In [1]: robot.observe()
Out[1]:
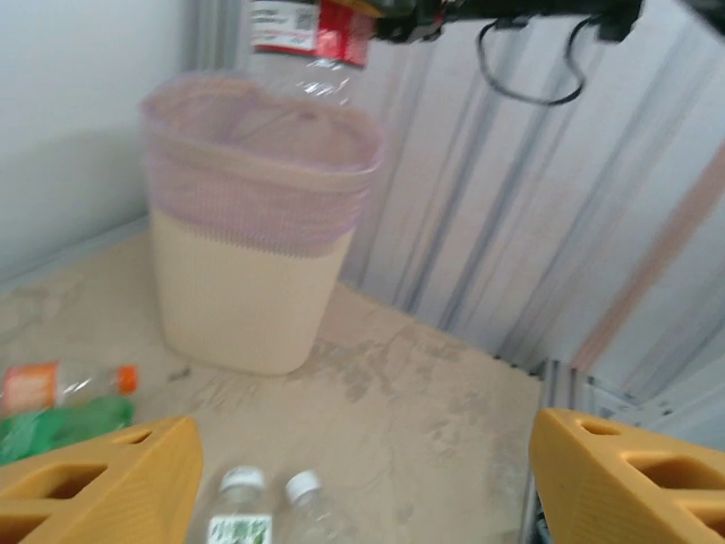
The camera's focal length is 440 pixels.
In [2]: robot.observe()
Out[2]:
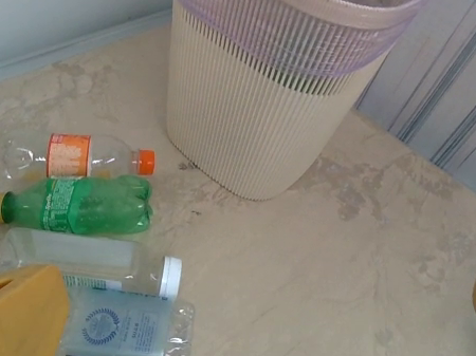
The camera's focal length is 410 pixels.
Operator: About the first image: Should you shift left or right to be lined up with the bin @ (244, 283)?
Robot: left
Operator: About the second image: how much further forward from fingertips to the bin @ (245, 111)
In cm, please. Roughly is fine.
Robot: 33cm
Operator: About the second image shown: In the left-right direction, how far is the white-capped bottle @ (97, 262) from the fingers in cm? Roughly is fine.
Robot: left 15cm
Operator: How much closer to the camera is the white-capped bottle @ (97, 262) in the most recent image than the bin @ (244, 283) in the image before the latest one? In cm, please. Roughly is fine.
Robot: 11cm
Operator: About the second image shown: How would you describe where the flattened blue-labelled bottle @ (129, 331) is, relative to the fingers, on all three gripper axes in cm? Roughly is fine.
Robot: left 11cm, down 23cm and forward 16cm
